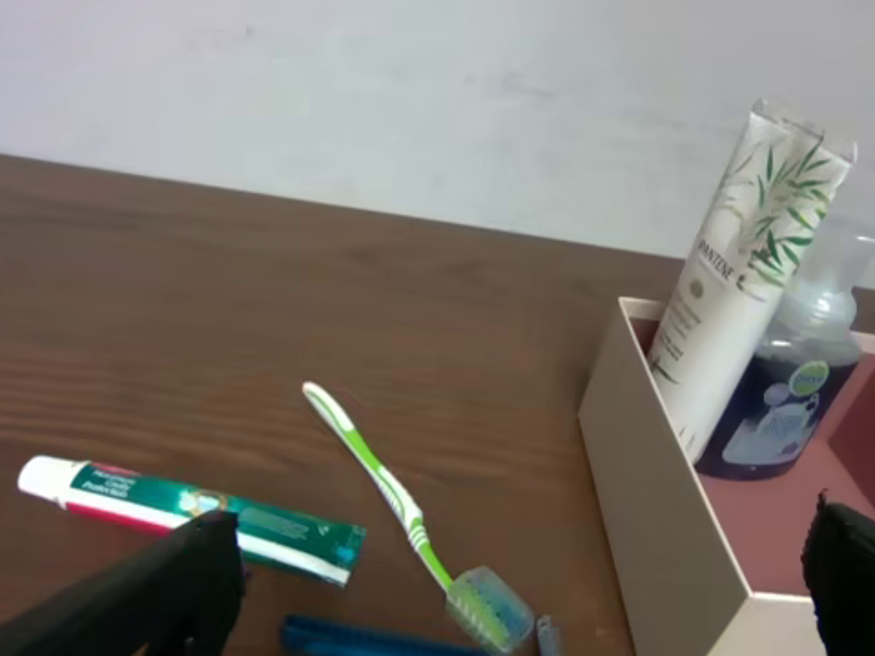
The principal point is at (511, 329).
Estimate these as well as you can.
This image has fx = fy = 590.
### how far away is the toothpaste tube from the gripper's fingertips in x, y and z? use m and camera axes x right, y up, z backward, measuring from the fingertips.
[-0.094, -0.059, -0.164]

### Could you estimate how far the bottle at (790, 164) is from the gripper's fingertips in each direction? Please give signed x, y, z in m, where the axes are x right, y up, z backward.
[0.120, 0.104, -0.157]

